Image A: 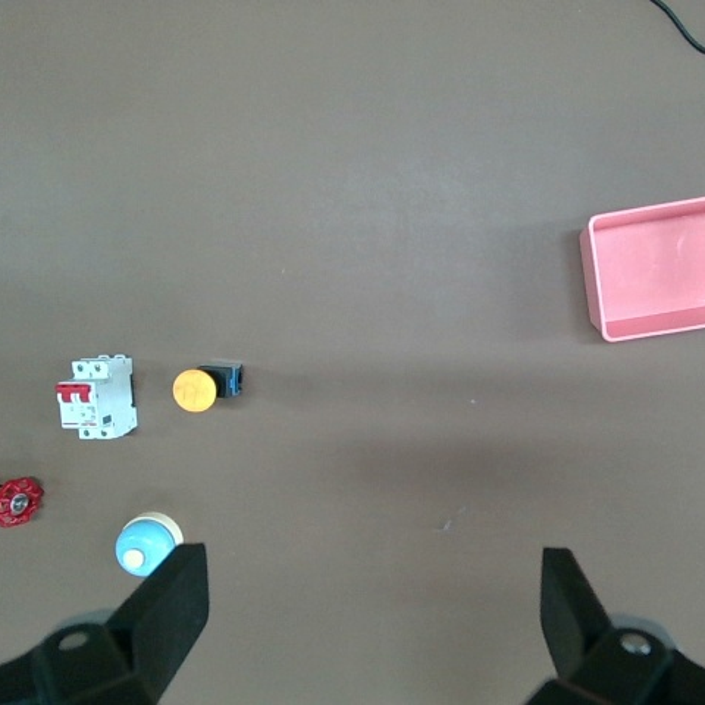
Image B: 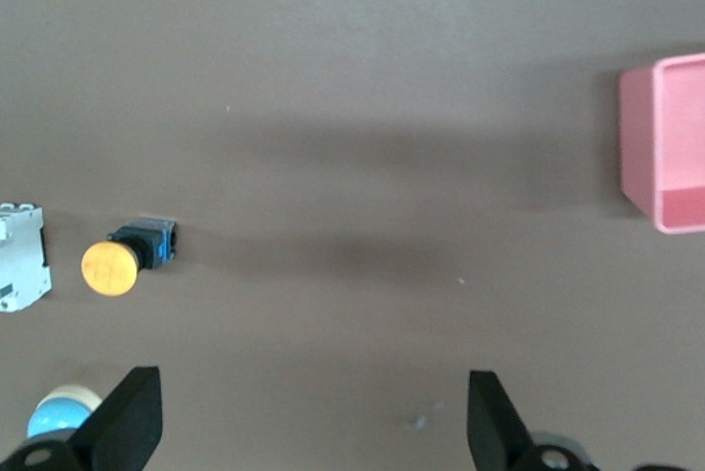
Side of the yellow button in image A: left.
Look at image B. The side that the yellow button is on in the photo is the left.
